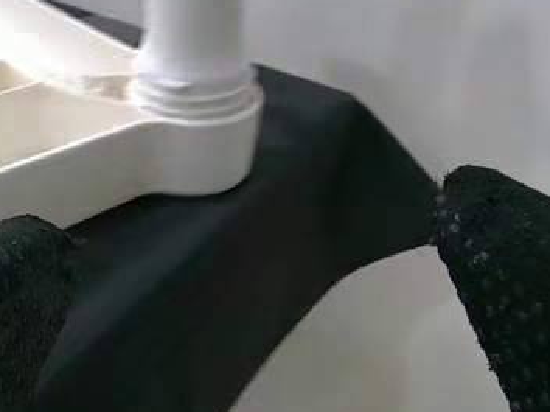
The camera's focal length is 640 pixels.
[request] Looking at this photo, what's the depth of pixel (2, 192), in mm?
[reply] 230
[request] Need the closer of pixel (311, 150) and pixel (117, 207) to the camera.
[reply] pixel (117, 207)
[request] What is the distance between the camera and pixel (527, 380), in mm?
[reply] 79
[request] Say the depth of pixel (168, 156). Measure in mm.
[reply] 292
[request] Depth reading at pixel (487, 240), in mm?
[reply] 87
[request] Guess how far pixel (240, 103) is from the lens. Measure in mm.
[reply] 299
